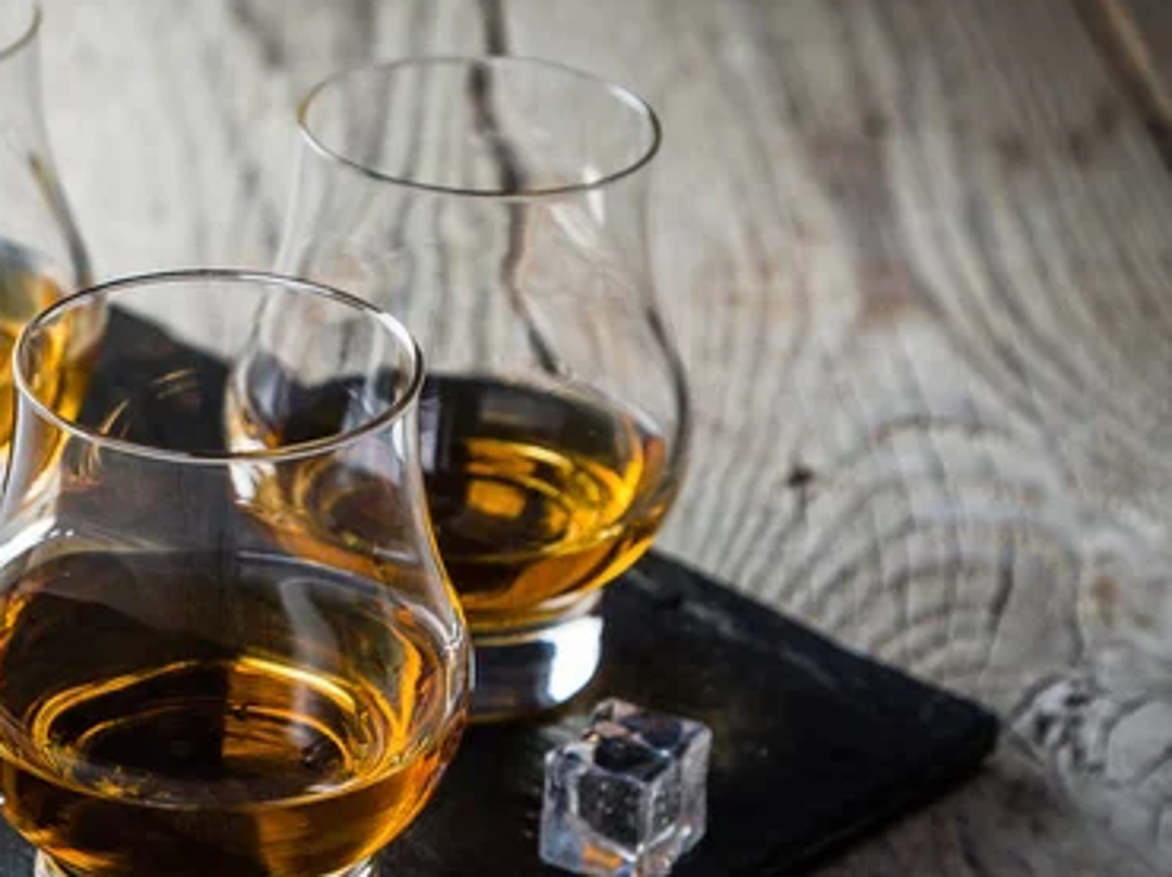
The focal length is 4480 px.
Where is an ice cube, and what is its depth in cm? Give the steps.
Location: (625, 796)
Endpoints: (581, 872), (676, 717)
Apparent span = sqrt((676 - 581)**2 + (872 - 717)**2) = 182 px
Actual span ~ 3.0 cm
Depth = focal length * actual span / apparent span = 4480 * 3.0 / 182 = 73.8 cm
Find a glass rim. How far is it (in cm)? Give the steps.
Location: (223, 280)
Endpoints: (11, 359), (426, 375)
Apparent span = sqrt((426 - 11)**2 + (375 - 359)**2) = 415 px
Actual span ~ 6.2 cm
Depth = focal length * actual span / apparent span = 4480 * 6.2 / 415 = 66.9 cm
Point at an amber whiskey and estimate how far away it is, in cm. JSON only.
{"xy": [207, 723], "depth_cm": 67.3}
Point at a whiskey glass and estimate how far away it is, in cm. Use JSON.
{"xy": [207, 634], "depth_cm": 67.6}
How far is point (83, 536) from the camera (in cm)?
67.1
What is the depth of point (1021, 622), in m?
0.846
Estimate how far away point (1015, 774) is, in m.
0.785
